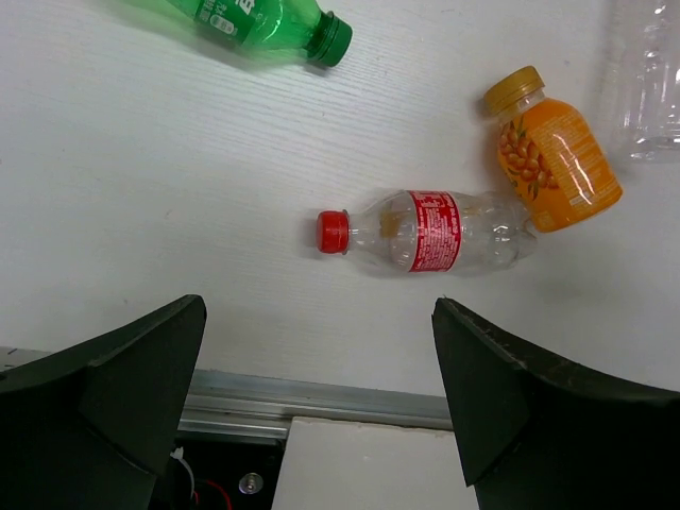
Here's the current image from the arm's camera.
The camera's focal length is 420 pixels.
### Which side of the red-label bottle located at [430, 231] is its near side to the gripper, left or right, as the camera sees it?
left

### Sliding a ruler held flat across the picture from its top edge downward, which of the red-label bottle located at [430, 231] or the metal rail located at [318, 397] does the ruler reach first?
the red-label bottle

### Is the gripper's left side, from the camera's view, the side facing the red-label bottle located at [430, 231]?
no

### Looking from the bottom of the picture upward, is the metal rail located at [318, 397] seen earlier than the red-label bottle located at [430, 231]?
yes

